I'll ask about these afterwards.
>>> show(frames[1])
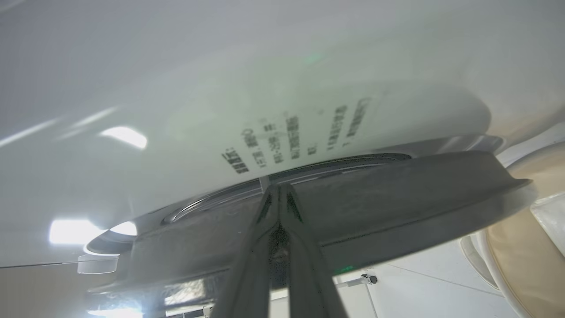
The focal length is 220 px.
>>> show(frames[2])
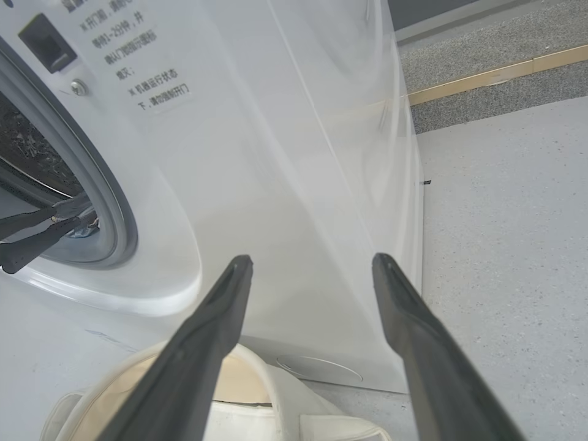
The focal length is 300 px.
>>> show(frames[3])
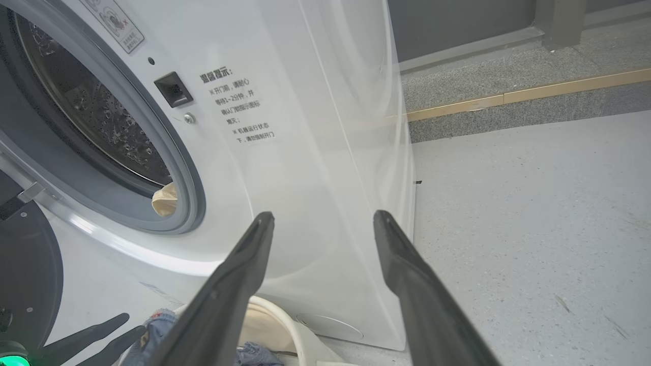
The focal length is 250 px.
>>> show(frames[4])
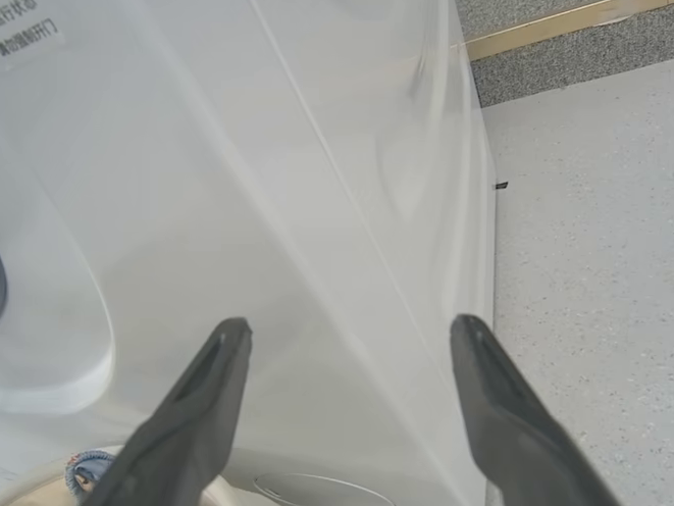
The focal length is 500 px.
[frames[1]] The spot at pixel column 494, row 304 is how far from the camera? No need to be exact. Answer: 0.55 m
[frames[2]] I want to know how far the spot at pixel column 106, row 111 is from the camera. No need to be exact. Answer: 0.17 m
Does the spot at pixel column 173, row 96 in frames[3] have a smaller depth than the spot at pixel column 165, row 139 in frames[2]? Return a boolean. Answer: false
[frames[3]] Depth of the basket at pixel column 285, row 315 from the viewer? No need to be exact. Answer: 0.32 m
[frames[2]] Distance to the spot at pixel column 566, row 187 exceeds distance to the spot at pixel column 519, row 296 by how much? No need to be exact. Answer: 0.08 m
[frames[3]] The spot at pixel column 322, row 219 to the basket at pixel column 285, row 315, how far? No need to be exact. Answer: 0.18 m
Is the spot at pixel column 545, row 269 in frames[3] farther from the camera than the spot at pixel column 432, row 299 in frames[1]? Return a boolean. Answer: false
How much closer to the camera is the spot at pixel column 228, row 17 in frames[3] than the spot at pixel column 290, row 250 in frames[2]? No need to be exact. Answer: 0.07 m
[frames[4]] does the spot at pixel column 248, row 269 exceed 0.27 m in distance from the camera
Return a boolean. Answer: false
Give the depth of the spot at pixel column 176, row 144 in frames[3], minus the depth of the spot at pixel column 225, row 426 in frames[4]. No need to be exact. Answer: 0.14 m
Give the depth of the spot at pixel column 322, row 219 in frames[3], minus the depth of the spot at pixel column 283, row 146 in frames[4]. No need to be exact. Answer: 0.04 m
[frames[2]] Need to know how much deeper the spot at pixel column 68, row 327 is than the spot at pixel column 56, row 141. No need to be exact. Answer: 0.73 m
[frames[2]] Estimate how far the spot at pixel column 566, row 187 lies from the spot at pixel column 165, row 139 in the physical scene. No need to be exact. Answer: 0.65 m
